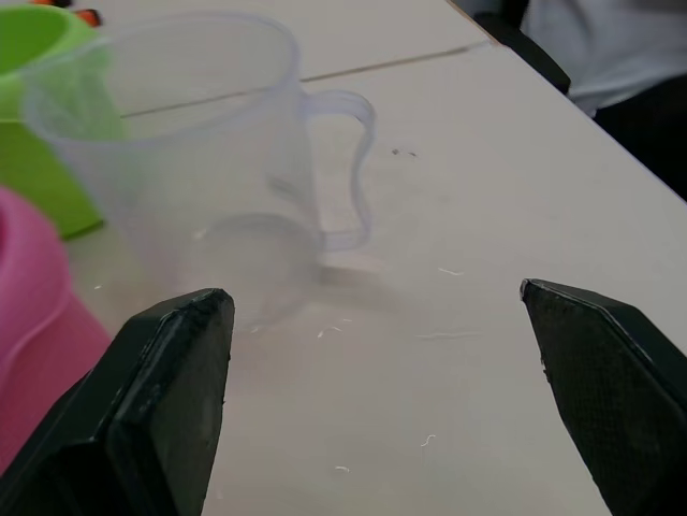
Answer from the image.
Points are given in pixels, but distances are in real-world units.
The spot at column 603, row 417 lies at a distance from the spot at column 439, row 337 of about 10 cm.
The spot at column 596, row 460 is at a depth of 7 cm.
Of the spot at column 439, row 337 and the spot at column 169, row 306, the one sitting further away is the spot at column 439, row 337.
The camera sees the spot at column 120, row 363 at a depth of 6 cm.
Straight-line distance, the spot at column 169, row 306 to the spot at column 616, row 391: 8 cm.
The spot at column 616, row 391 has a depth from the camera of 7 cm.
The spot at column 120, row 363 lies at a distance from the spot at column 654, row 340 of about 8 cm.
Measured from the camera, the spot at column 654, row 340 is 6 cm away.
